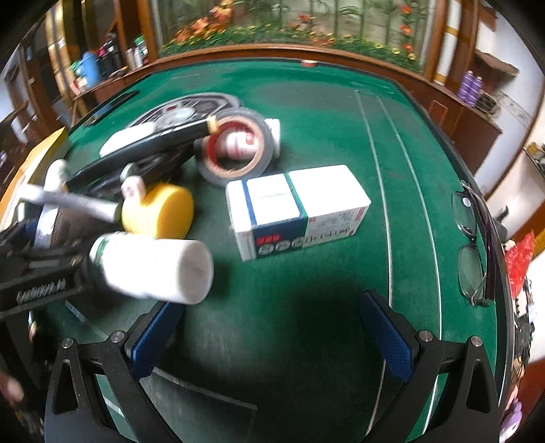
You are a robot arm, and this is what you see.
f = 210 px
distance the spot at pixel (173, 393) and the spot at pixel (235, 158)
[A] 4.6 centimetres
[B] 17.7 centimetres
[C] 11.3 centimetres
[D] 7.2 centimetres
[B] 17.7 centimetres
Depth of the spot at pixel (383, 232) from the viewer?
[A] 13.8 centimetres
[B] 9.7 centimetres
[A] 13.8 centimetres
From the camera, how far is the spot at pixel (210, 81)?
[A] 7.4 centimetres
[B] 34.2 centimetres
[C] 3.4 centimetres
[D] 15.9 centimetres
[B] 34.2 centimetres
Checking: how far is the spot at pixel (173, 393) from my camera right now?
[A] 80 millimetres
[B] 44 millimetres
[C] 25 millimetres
[A] 80 millimetres
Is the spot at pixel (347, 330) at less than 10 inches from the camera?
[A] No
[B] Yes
[B] Yes
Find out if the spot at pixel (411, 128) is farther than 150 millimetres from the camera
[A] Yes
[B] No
[A] Yes
